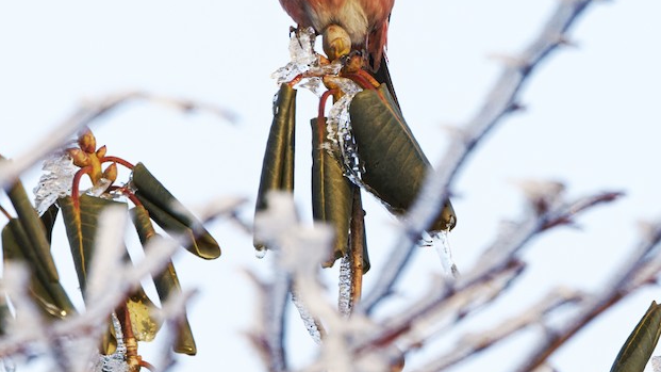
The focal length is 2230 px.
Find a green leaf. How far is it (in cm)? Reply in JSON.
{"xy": [164, 281], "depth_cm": 126.2}
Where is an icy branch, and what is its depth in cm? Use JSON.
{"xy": [482, 127], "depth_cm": 92.7}
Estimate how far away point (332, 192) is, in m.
1.38
